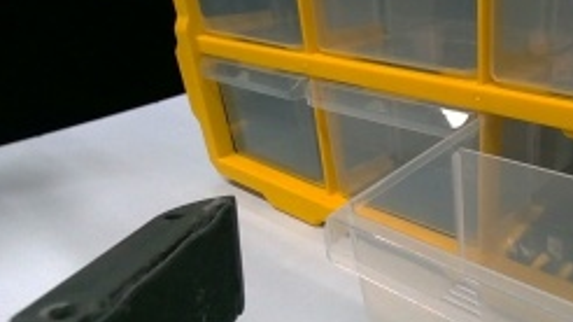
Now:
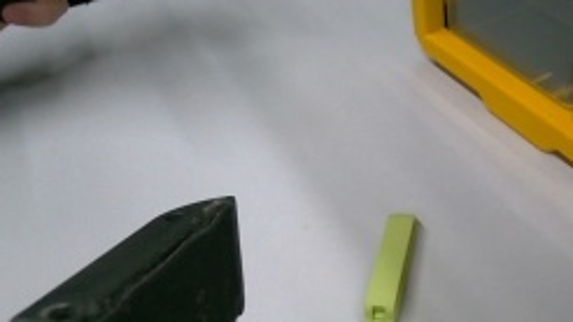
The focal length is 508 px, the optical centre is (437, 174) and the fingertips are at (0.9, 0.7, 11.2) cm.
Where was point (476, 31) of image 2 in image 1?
[262, 152]
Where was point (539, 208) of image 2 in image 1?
[307, 262]
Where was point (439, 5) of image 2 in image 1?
[226, 136]
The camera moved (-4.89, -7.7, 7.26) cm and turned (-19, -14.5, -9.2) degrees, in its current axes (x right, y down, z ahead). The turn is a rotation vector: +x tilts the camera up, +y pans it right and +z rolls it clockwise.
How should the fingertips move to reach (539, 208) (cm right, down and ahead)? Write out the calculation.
Same point in image 1: (307, 262)
Lens distortion: small
Without the rotation = (307, 262) rotated by (19, 14.5, 9.2) degrees = (440, 81)
Parallax in y = 81 - 208 = -127 px
Pixels from centre = 81 - 174 = -93 px
Depth = (focal length * move down - pixels from centre * move ahead) / parallax = (508 * (-7.7) - (-93) * 7.26) / (-127) = (-3911.6 - (-675.18)) / (-127) = -3236.42 / (-127) = 25.5 cm
Right of the camera = (x - centre x) * depth / focal length = (539 - 437) * 25.5 / 508 = 5.1 cm
Down from the camera = (y - centre y) * depth / focal length = (208 - 174) * 25.5 / 508 = 1.7 cm
Offset = (right, down, depth) - fingertips = (5.1, 1.7, 25.5) - (0.9, 0.7, 11.2) = (4.2, 1.0, 14.3) cm
Between the fingers? no
